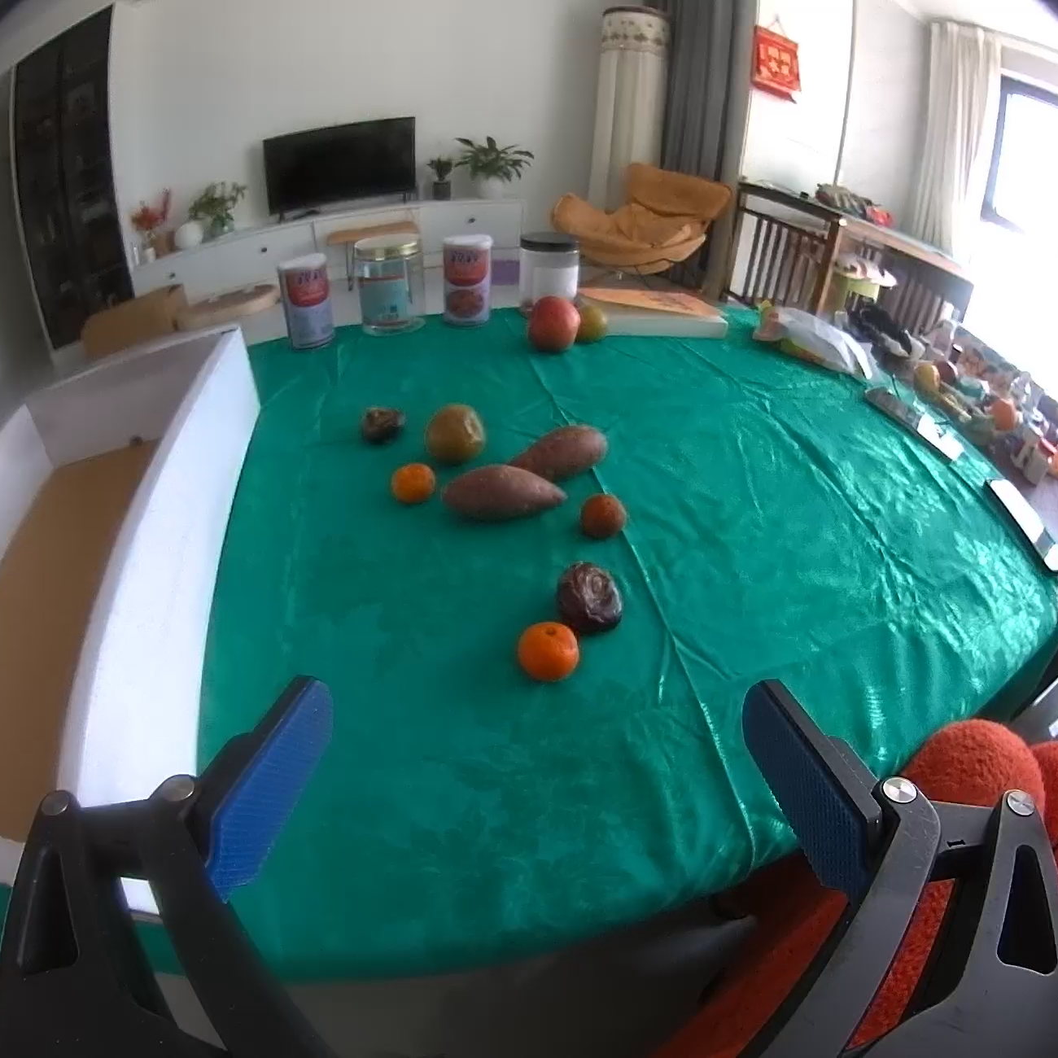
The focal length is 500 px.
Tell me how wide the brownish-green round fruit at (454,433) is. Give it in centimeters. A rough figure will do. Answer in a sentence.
From the image, the width of the brownish-green round fruit at (454,433) is estimated at 5 centimeters.
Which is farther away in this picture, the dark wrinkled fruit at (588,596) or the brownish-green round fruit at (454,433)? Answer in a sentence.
Ranking the dark wrinkled fruit at (588,596) and the brownish-green round fruit at (454,433) by depth, the farther comes out as the brownish-green round fruit.
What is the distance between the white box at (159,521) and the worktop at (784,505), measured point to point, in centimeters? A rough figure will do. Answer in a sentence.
distance from the white box at (159,521) to the worktop at (784,505) is roughly 46 centimeters
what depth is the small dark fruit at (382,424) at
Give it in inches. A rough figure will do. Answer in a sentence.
The range from the camera to the small dark fruit at (382,424) is 16 inches.
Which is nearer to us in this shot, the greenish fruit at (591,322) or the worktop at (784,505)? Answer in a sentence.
Between the greenish fruit at (591,322) and the worktop at (784,505), the one that comes first in depth is the worktop.
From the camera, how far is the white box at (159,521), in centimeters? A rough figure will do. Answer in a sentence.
The z-distance from the camera to the white box at (159,521) is 23 centimeters.
